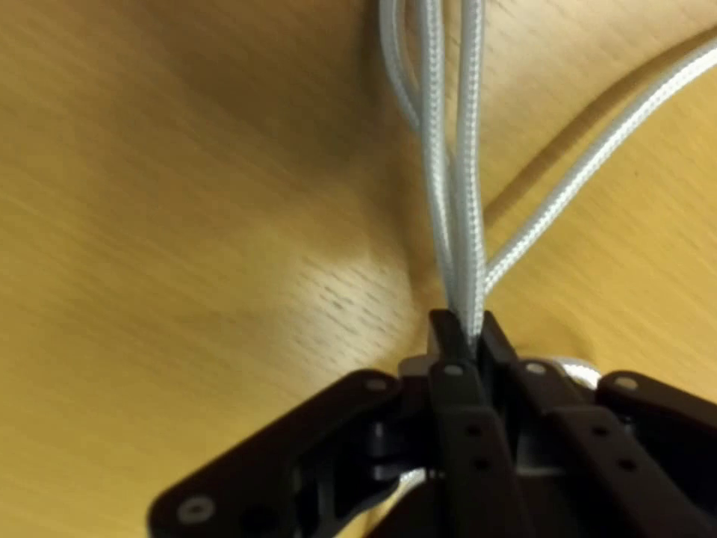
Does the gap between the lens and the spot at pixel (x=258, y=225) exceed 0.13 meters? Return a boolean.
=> True
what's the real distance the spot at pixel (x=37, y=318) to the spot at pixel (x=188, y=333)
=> 0.050 meters.
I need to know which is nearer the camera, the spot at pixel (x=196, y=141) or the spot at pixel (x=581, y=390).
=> The spot at pixel (x=581, y=390).
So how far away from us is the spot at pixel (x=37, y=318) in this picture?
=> 0.188 meters.
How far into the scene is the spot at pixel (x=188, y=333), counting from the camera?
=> 0.193 meters.
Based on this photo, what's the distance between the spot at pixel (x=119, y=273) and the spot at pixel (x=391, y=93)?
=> 0.106 meters.
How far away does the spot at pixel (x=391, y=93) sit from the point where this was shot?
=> 0.165 meters.
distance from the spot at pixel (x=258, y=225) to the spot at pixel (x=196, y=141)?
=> 0.032 meters.
